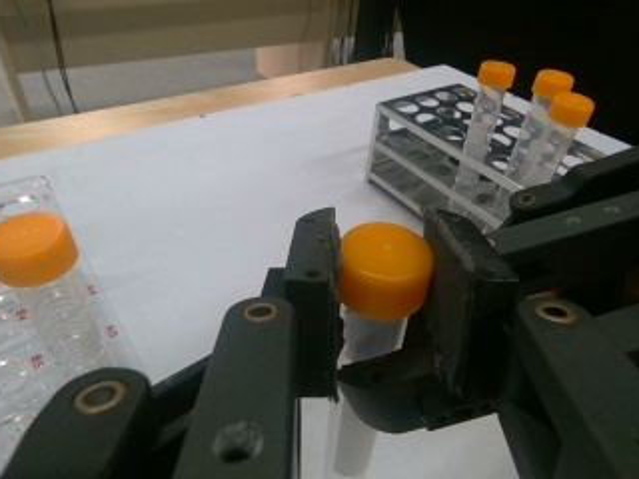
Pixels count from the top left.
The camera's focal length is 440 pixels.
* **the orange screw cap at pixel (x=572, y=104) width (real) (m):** 0.021
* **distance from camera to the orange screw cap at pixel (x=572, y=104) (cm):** 22.7
